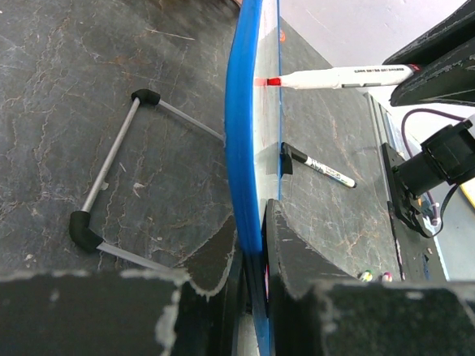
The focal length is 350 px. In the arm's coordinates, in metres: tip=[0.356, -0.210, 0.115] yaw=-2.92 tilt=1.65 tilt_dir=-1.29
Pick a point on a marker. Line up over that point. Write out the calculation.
Marker: pixel (376, 75)
Going straight down, the gripper lands at: (149, 296)
Gap right in the image ~ 0.031 m
Gap up in the image ~ 0.059 m
Image right, in the arm's axes = (cos(yaw), sin(yaw)) = (cos(-2.92), sin(-2.92)) = (-0.976, -0.220)
Image up, in the arm's axes = (-sin(yaw), cos(yaw)) = (0.220, -0.976)
Move = gap right * image right + gap up * image up = 0.031 * (-0.976, -0.220) + 0.059 * (0.220, -0.976) = (-0.017, -0.064) m
Target = tip + move = (0.356, -0.210) + (-0.017, -0.064) = (0.339, -0.274) m
Distance to move = sqrt((-0.017)**2 + (-0.064)**2) = 0.066 m
Lined up already (within 0.02 m)? 0.066 >= 0.02, so no
